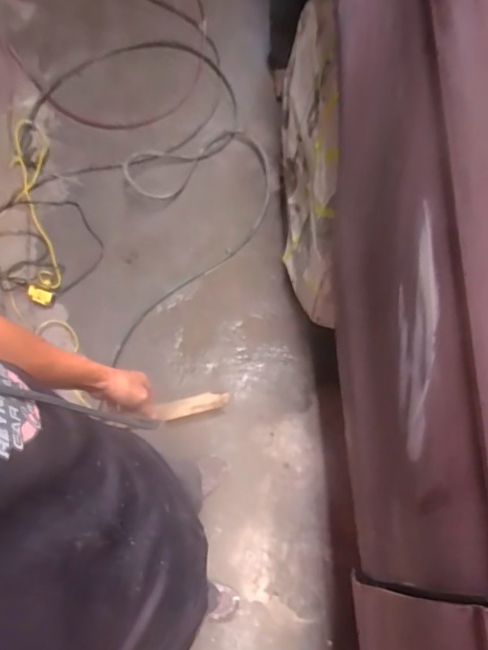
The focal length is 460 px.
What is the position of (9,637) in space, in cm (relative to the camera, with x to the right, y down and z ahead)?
(-11.6, 15.5, 19.0)

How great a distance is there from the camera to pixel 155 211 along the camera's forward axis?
173.3 cm

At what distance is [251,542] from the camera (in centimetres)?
125.3

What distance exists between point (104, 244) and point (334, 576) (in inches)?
52.13

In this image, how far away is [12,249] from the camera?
1.716 m

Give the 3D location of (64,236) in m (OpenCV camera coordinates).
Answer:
(-0.627, -0.242, 1.735)

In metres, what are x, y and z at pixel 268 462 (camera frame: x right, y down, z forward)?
(0.074, 0.457, 1.376)

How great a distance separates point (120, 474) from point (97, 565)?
86 mm

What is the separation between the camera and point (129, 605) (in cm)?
29.0

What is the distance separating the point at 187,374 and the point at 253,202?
65.0cm

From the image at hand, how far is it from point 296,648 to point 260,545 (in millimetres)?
303

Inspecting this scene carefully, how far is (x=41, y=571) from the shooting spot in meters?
0.224

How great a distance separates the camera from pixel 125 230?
1.726m

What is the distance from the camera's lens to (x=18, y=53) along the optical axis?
2.054 m

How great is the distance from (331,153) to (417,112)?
38.4 cm

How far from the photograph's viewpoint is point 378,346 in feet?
2.908

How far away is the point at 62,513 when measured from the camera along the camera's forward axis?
0.864ft

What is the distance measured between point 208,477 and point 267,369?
40.1 cm
